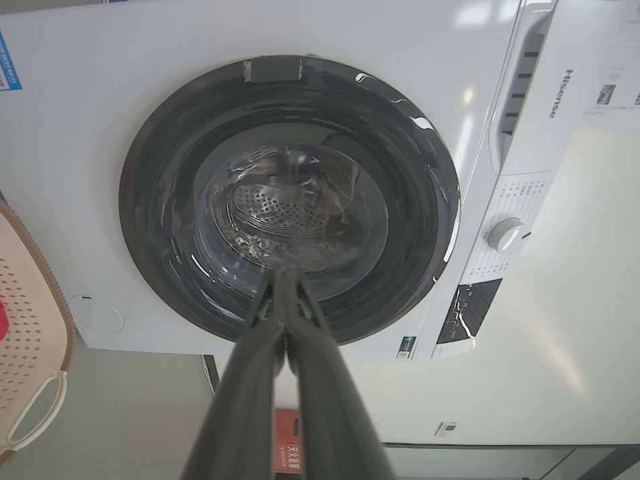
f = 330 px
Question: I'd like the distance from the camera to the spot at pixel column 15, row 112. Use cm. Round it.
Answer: 39 cm.

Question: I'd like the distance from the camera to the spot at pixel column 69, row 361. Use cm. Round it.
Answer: 46 cm.

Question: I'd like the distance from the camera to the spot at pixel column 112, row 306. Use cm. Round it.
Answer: 60 cm.

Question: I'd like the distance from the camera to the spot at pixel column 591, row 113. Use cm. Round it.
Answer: 44 cm.

